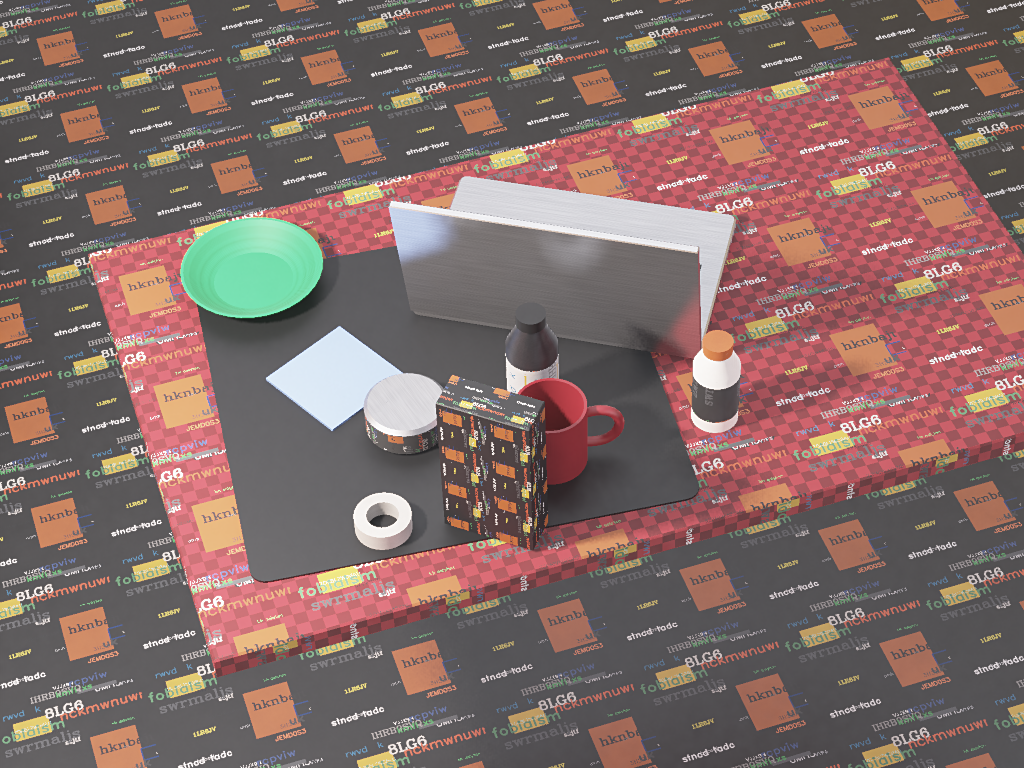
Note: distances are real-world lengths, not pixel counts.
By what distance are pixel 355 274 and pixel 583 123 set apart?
4.336 feet

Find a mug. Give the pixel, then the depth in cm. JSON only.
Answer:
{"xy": [569, 426], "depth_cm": 235.4}

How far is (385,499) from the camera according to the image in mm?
2374

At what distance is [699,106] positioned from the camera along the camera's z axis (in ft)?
9.130

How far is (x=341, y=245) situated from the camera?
264.6cm

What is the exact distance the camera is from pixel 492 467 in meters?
2.281

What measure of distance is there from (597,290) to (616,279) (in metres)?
0.033

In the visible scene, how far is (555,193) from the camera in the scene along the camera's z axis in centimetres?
267.1

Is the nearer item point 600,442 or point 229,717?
point 600,442

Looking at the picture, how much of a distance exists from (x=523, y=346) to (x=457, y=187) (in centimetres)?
35.7

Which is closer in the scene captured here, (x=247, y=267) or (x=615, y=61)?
(x=247, y=267)

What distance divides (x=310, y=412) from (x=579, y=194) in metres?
0.413

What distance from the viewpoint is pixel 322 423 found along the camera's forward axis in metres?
2.469

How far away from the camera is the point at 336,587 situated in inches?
91.74

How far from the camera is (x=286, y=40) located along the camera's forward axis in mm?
4029

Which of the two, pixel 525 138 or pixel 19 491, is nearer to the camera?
pixel 19 491

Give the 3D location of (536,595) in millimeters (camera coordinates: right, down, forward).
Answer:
(32, 280, 3237)

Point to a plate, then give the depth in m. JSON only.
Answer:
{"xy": [251, 267], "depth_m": 2.618}

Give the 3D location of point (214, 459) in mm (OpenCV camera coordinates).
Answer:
(-298, 76, 2444)
